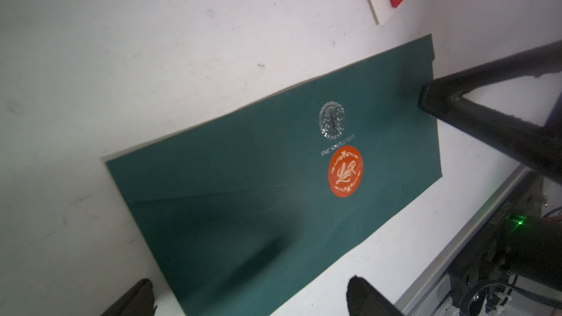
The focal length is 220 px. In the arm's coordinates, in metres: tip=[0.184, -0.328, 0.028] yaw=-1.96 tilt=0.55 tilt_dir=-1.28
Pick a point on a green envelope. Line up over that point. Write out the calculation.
Green envelope: at (282, 194)
Where the gripper would land: (239, 265)
Gap right in the image ≈ 0.025 m
Gap up in the image ≈ 0.033 m
Image right, in the arm's axes = (cos(yaw), sin(yaw)) = (cos(-1.96), sin(-1.96)) = (-0.379, -0.925)
Image up, in the arm's axes = (-sin(yaw), cos(yaw)) = (0.925, -0.379)
Move = gap right × image right + gap up × image up = 0.025 × (-0.379, -0.925) + 0.033 × (0.925, -0.379) = (0.021, -0.036) m
Goal = tip + move = (0.184, -0.328) + (0.021, -0.036) = (0.205, -0.364) m
Length of the move = √(0.021² + (-0.036)²) = 0.042 m
Lined up to begin with (within 0.02 m)? 0.042 ≥ 0.02, so no
